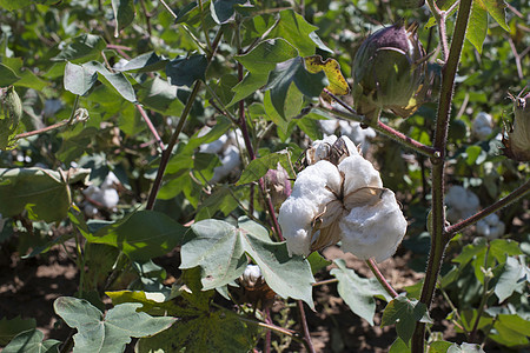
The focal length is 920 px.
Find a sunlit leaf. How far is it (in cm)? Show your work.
Pixel: (330, 73)
Edge pixels: (307, 57), (349, 92)
Span in pixels = sqrt((349 - 307)**2 + (92 - 57)**2) = 55 px
Real span ~ 3.0 cm
Depth = focal length * real span / span in pixels = 920 * 3.0 / 55 = 50.2 cm
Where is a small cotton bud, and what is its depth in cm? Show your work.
Pixel: (389, 72)
Edge pixels: (375, 117), (403, 26)
Span in pixels = sqrt((403 - 375)**2 + (117 - 26)**2) = 95 px
Real span ~ 4.9 cm
Depth = focal length * real span / span in pixels = 920 * 4.9 / 95 = 47.5 cm
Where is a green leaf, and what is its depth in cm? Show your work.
Pixel: (233, 261)
Edge pixels: (187, 241), (313, 280)
Span in pixels = sqrt((313 - 187)**2 + (280 - 241)**2) = 132 px
Real span ~ 8.2 cm
Depth = focal length * real span / span in pixels = 920 * 8.2 / 132 = 57.2 cm
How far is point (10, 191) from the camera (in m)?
0.67
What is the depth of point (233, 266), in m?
0.57
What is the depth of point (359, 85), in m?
0.47
